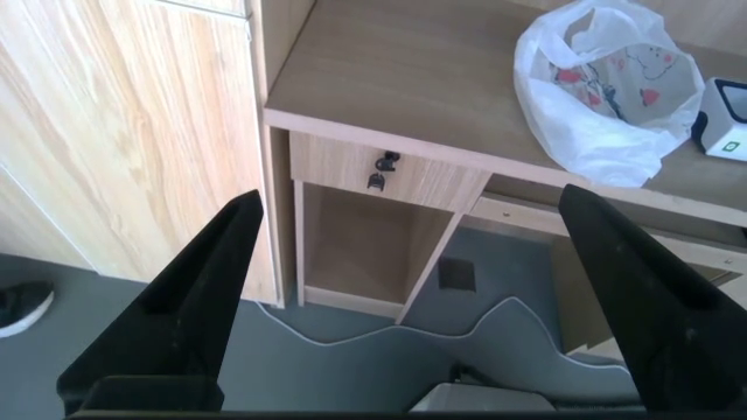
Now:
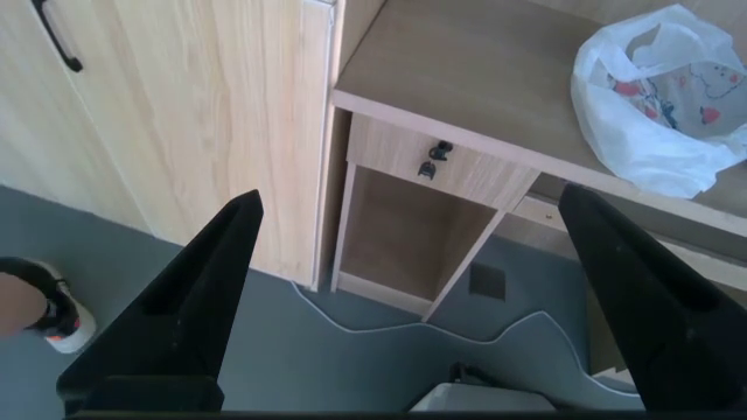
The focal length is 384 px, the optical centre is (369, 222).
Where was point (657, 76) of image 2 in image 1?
[596, 60]
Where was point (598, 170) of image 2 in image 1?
[548, 167]
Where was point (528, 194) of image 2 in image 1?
[482, 195]
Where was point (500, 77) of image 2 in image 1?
[441, 76]
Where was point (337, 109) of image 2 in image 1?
[272, 128]
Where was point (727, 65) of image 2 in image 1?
[661, 46]
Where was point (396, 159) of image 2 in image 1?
[343, 173]
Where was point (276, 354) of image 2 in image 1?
[247, 380]
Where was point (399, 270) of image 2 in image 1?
[366, 276]
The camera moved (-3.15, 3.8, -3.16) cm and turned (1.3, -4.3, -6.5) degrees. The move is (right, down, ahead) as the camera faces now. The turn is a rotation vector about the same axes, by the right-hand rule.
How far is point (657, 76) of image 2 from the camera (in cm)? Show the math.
In image 1: (596, 60)
Lens distortion: small
Corrected for the turn = (596, 60) rotated by (-1.3, 4.3, 6.5) degrees = (652, 92)
Shift in y = 92 − 76 = 16 px
Pixels from centre = 92 − 222 = -130 px
Depth = (focal length × move down − pixels from centre × move ahead) / shift = (384 × 3.8 − (-130) × (-3.16)) / 16 = (1459.2 − 410.8) / 16 = 1048.4 / 16 = 65.5 cm
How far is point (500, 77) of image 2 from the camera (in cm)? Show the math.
In image 1: (441, 76)
Lens distortion: small
Corrected for the turn = (441, 76) rotated by (-1.3, 4.3, 6.5) degrees = (486, 94)
Shift in y = 94 − 77 = 17 px
Pixels from centre = 94 − 222 = -128 px
Depth = (focal length × move down − pixels from centre × move ahead) / shift = (384 × 3.8 − (-128) × (-3.16)) / 17 = (1459.2 − 404.48) / 17 = 1054.72 / 17 = 62.0 cm
